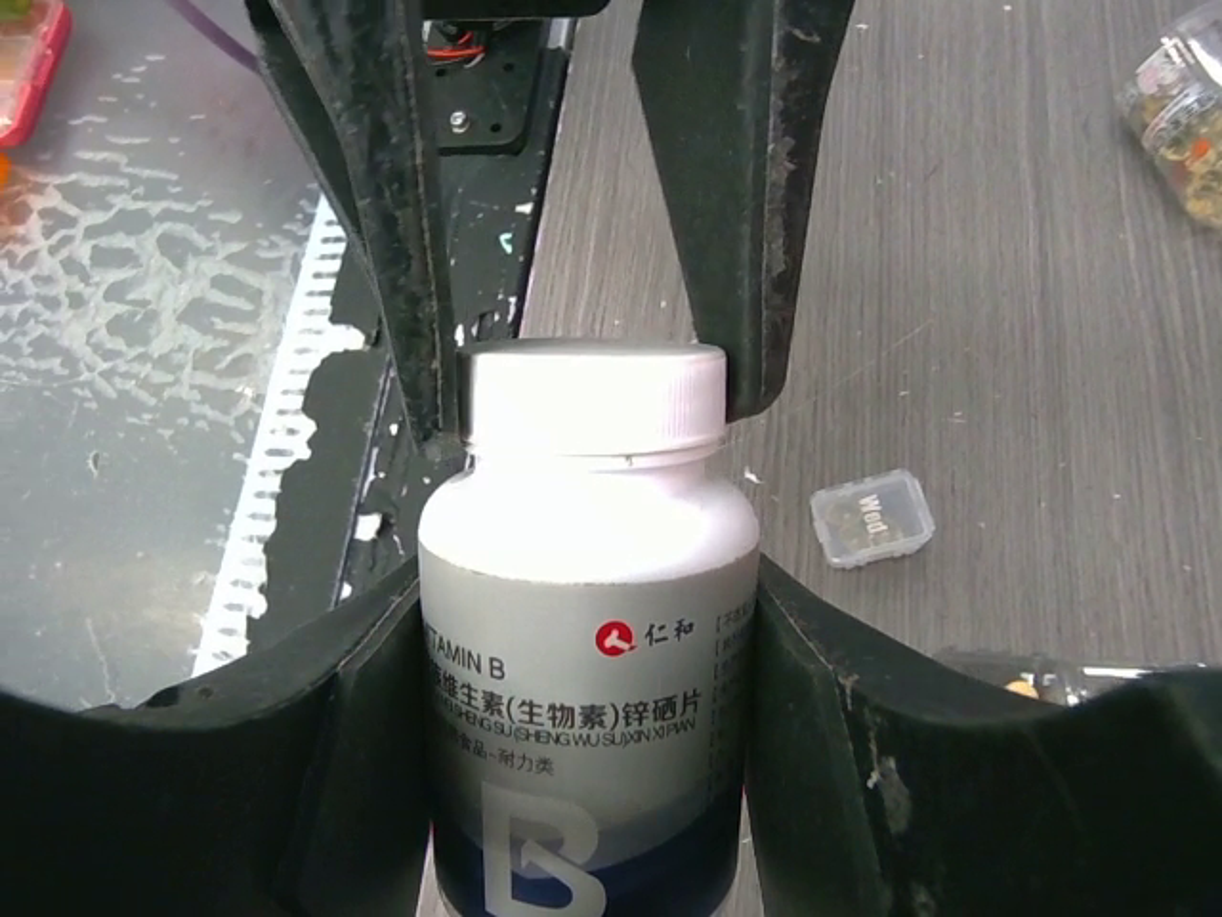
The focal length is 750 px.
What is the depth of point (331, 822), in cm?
7.9
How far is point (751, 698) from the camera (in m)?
0.111
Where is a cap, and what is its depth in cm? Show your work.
Pixel: (558, 396)
Edges: (464, 397), (724, 397)
Size in pixels = 724 - 464 = 260 px
Physical size ~ 3.4 cm
Depth = focal length * physical size / size in pixels = 750 * 3.4 / 260 = 9.8 cm
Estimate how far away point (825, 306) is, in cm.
32.8
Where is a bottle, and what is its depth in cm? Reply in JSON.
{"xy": [592, 562], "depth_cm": 9.0}
